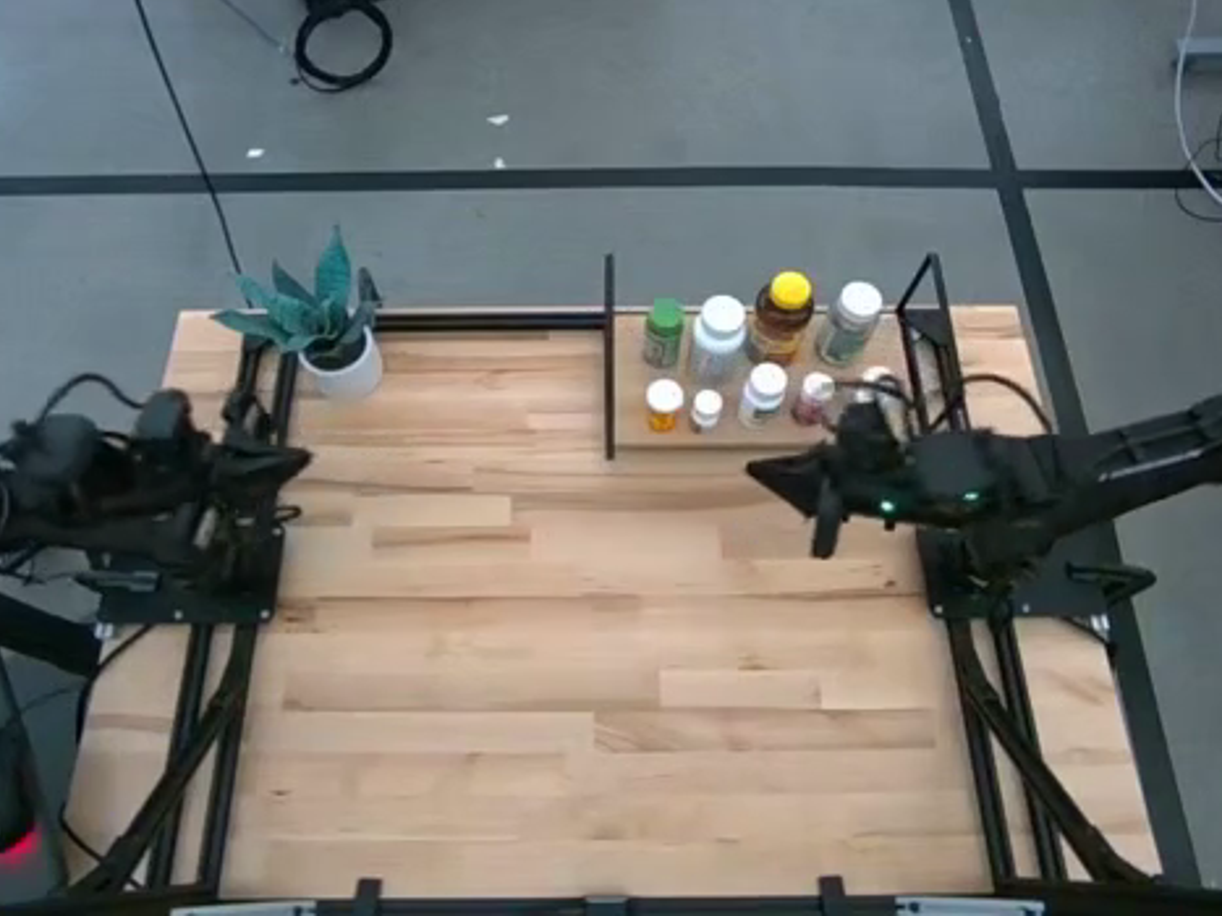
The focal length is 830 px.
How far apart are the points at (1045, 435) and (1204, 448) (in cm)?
12.8
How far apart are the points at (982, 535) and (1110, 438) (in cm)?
20.9
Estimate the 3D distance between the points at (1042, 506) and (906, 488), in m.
0.112
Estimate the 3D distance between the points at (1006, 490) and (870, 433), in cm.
12.4
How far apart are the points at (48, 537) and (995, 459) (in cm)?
95.5
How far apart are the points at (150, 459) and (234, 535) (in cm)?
24.8
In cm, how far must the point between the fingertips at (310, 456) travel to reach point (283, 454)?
2.4
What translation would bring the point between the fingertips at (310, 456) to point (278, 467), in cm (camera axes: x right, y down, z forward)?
-2.5, 0.9, -0.8
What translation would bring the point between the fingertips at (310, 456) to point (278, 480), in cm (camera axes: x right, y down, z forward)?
-2.8, 2.1, 0.0
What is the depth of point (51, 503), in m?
0.722
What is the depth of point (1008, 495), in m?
0.714
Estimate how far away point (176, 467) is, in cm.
70.8
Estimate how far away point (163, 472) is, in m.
0.707
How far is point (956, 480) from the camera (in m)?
0.672
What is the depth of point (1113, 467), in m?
0.727
